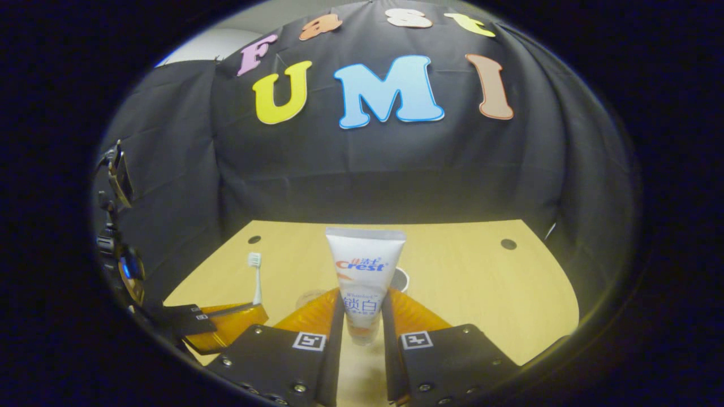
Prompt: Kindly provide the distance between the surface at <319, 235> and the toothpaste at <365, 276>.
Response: about 0.492 m

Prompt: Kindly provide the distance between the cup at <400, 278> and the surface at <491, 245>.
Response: about 0.317 m

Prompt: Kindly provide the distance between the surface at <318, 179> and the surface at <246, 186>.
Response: about 0.432 m

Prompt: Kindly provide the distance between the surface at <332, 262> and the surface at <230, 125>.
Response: about 0.889 m

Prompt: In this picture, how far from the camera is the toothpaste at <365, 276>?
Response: about 0.103 m

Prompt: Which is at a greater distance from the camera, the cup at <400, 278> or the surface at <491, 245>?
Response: the surface at <491, 245>

